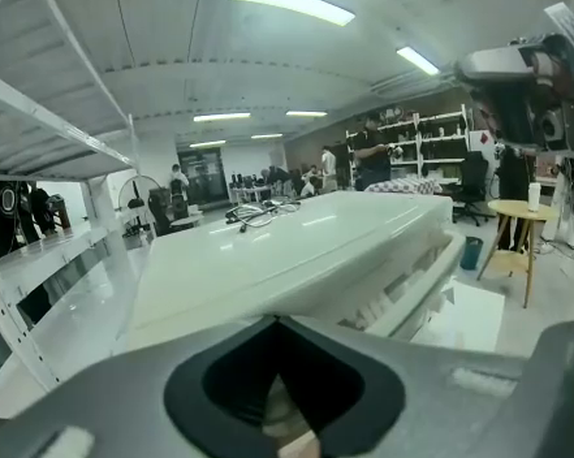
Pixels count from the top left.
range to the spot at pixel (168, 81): 232.9 cm
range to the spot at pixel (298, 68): 280.1 cm
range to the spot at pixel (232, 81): 290.8 cm
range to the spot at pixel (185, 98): 310.8 cm
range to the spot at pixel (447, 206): 25.2 cm
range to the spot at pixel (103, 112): 98.0 cm
